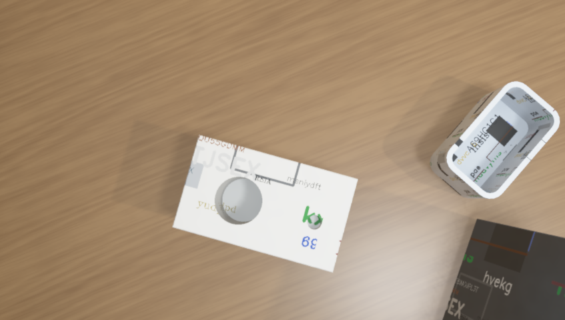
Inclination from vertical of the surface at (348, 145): 90°
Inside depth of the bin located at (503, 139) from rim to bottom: 1.4 inches
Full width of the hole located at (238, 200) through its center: 1.1 inches
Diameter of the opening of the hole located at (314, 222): 0.3 inches
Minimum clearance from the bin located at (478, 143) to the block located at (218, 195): 2.2 inches
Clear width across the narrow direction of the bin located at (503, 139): 1.3 inches
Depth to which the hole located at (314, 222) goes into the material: 0.4 inches
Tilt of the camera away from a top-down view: 4°
